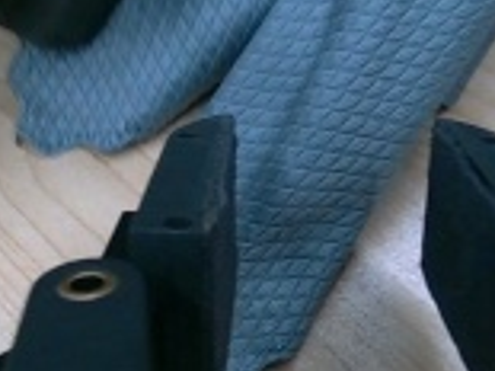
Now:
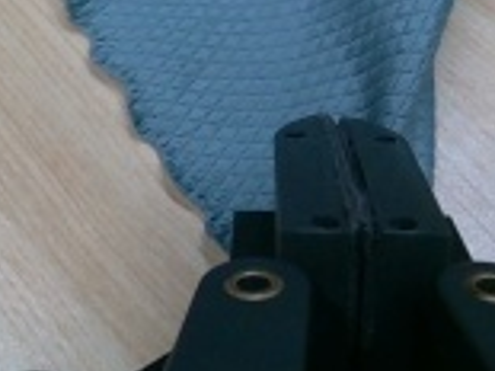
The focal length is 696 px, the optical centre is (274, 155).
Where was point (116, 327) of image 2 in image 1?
out of view
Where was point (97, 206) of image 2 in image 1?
out of view
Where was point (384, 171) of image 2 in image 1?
on the gripper
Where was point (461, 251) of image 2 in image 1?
on the gripper
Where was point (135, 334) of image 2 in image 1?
out of view
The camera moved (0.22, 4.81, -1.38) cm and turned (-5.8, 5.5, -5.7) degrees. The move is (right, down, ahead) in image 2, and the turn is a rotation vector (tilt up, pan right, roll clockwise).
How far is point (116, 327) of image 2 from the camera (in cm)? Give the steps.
In image 1: out of view, so can't triangulate
Depth by eye: about 11.0 cm
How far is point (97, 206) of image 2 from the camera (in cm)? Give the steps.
In image 1: out of view, so can't triangulate
Depth by eye: about 11.8 cm
